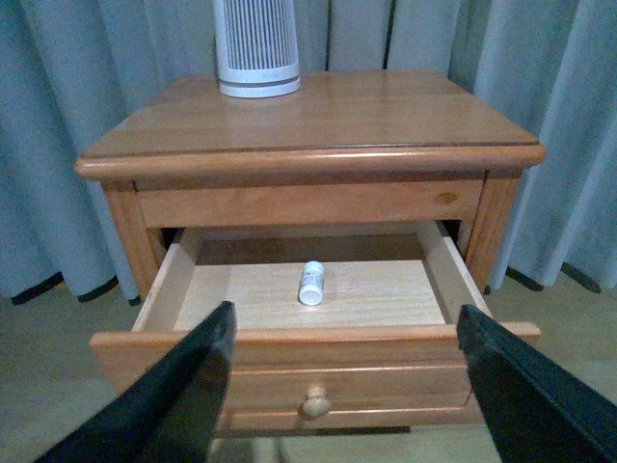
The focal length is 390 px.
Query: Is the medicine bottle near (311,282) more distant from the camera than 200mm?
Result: yes
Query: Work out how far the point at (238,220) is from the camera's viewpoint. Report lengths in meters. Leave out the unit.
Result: 0.440
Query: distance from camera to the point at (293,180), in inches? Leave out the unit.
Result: 16.2
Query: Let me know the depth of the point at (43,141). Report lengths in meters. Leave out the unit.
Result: 0.705
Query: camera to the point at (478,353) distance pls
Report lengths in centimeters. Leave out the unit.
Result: 8.9
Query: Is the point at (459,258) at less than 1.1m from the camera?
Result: yes
